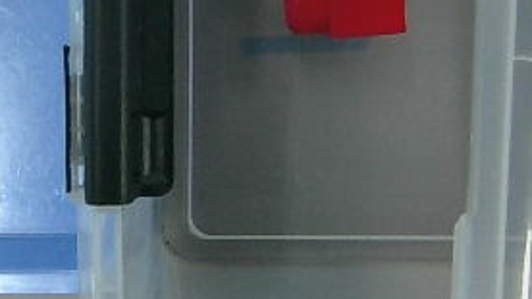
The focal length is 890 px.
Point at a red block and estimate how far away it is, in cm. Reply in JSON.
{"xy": [342, 6], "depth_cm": 44.3}
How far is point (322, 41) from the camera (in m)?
0.484
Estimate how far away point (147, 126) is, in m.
0.322
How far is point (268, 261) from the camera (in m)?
0.494
